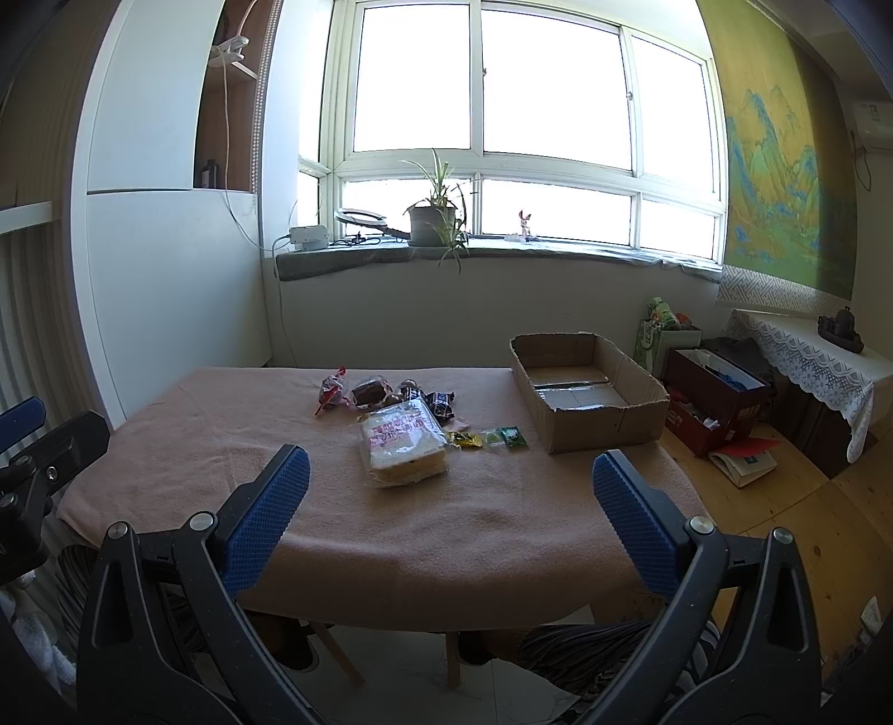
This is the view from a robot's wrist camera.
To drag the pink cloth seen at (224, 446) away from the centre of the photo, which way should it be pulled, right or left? left
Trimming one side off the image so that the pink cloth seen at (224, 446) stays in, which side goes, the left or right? right
